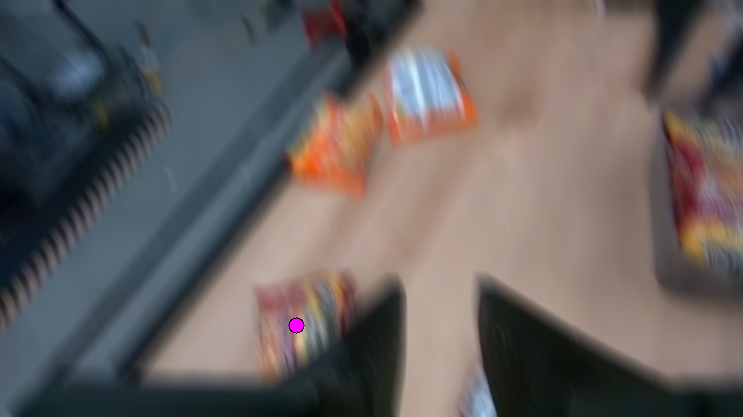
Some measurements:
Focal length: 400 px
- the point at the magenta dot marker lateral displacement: 113 millimetres left
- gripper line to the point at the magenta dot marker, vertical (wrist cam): 168 millimetres down
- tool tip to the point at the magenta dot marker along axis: 238 millimetres
